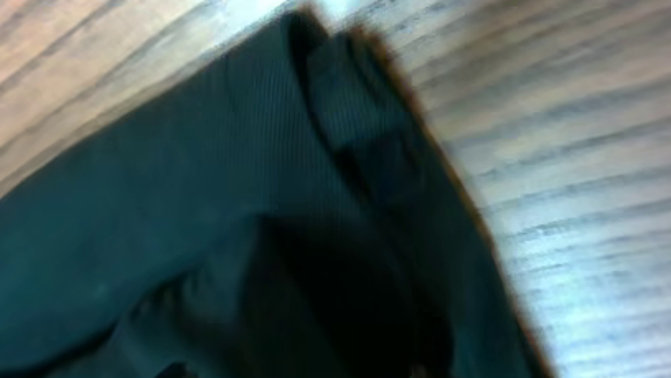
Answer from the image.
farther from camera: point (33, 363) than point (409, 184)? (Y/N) Y
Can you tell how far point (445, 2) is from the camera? 108 mm
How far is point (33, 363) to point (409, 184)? 148 mm
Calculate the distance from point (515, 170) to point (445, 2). 40 mm
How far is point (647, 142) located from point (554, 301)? 45 mm
